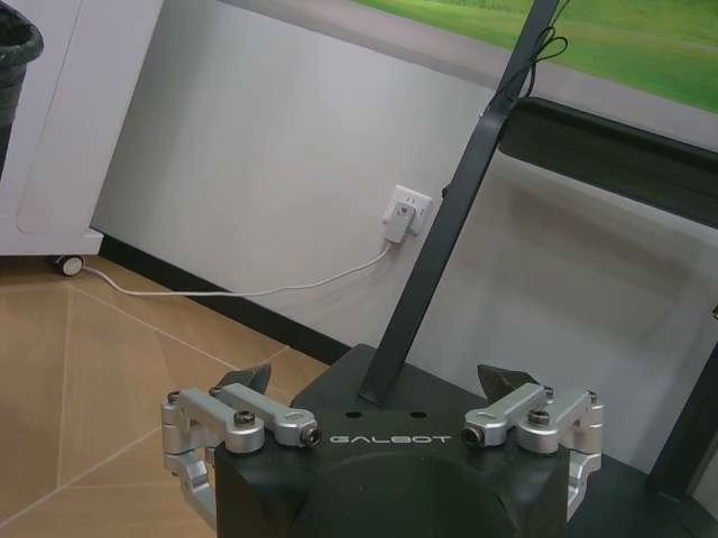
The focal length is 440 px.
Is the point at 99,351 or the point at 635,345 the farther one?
the point at 635,345

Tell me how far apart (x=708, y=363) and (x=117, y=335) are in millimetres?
1024

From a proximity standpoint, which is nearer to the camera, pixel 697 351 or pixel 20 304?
pixel 20 304

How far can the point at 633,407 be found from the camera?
88.6cm

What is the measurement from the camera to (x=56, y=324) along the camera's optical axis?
27.56 inches

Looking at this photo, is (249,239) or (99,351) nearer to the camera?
(99,351)

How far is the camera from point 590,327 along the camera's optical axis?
89.6cm

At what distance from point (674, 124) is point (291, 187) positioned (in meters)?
0.791

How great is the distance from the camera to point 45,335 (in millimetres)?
653

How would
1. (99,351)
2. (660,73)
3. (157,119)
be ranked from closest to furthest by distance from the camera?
(99,351), (660,73), (157,119)

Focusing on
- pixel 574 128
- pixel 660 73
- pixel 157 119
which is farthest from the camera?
pixel 157 119

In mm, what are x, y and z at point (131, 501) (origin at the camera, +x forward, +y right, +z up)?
(426, -215, -223)

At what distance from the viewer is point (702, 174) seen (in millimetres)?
595

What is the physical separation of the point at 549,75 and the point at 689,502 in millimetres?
838

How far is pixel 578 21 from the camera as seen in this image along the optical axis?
87.1 cm

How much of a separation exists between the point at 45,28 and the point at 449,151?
727mm

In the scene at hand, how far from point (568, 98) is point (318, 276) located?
2.111 ft

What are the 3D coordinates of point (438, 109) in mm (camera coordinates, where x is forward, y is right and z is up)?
(935, 182, 350)

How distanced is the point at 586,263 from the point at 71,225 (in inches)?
40.08

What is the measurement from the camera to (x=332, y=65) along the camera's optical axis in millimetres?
978

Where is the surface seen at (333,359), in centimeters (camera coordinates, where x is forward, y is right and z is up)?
(100.3, -4.3, -19.6)

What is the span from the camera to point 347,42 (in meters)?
0.968

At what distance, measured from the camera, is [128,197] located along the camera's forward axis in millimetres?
1105
